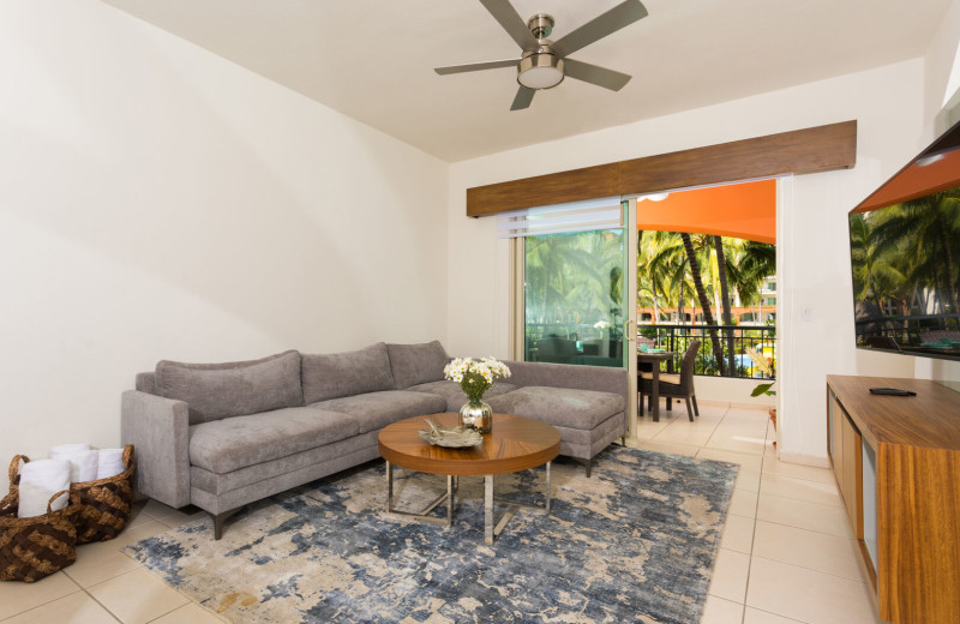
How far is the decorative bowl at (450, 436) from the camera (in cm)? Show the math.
Edge pixels: (419, 430), (482, 443)
Real size ≈ 34.1 cm
Size in the image = √((482 - 419)² + (443 - 430)²) = 64 px
Focal length ≈ 470 px
Depth = focal length × real size / size in the image = 470 × 34.1 / 64 = 250.4 cm
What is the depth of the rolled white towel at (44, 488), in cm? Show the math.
Edge pixels: (42, 459), (42, 515)
Real size ≈ 25.5 cm
Size in the image = 515 - 459 = 56 px
Depth = focal length × real size / size in the image = 470 × 25.5 / 56 = 214.0 cm
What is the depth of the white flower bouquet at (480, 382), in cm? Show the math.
Edge pixels: (468, 401), (508, 366)
Real size ≈ 30.9 cm
Size in the image = √((508 - 468)² + (401 - 366)²) = 53 px
Depth = focal length × real size / size in the image = 470 × 30.9 / 53 = 274.0 cm
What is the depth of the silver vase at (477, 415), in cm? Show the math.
Edge pixels: (481, 400), (481, 434)
Real size ≈ 20.0 cm
Size in the image = 434 - 400 = 34 px
Depth = focal length × real size / size in the image = 470 × 20.0 / 34 = 276.5 cm
